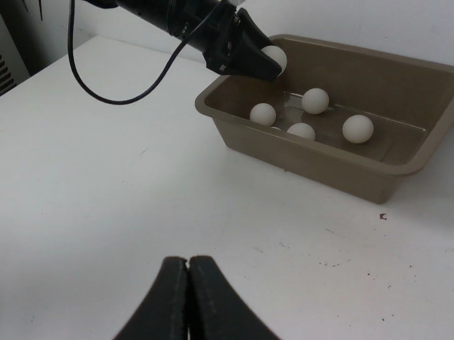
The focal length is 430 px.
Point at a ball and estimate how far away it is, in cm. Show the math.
Pixel: (358, 126)
Opposite edges: (347, 119), (368, 139)
Apparent size = sqrt((368 - 347)^2 + (139 - 119)^2) = 29 px
True size ≈ 3.9 cm
Distance = focal length * true size / apparent size = 430 * 3.9 / 29 = 57.8 cm
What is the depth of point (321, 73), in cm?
67.3
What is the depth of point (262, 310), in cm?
46.9
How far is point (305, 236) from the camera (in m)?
0.526
